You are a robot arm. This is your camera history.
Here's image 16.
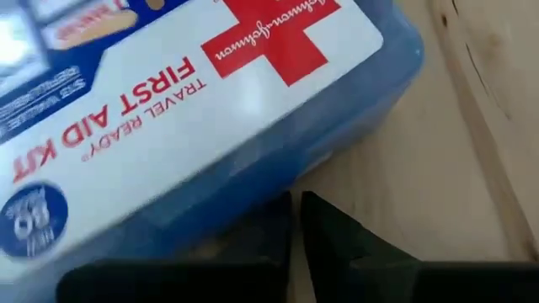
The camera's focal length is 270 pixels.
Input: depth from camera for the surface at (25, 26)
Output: 8.6 cm.
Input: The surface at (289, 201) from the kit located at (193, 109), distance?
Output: 4.3 cm.
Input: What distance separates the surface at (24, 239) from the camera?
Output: 7.1 cm.
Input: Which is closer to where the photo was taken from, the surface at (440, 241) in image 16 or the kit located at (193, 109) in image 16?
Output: The kit located at (193, 109) in image 16.
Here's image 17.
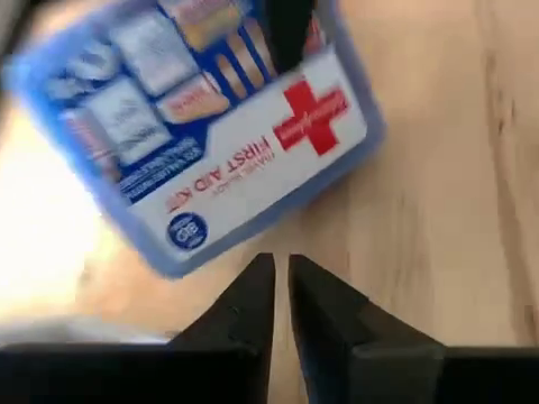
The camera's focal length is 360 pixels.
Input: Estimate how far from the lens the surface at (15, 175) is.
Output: 35.3 cm.
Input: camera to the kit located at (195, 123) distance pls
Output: 16.7 cm.
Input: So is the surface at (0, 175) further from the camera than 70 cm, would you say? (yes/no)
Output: No.
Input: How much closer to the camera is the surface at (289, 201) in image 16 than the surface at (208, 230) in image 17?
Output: 8.8 cm.
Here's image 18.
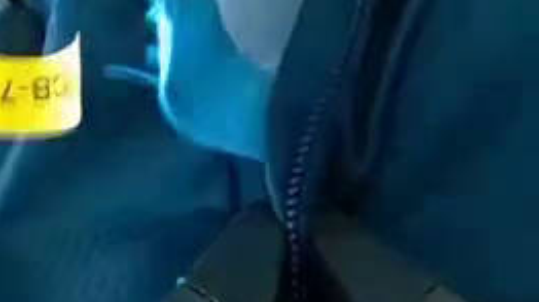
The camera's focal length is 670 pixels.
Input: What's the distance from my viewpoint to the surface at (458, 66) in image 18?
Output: 11.5 cm.
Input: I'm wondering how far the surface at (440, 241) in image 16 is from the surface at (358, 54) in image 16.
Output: 7.2 cm.
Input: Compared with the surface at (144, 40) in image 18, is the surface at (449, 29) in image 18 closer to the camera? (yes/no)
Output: Yes.
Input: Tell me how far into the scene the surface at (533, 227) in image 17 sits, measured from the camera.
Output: 19.4 cm.
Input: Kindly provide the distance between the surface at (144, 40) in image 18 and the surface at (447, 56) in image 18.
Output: 6.9 cm.
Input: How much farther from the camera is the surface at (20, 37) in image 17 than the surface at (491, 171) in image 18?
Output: 33.6 cm.
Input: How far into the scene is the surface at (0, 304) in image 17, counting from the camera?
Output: 29.3 cm.
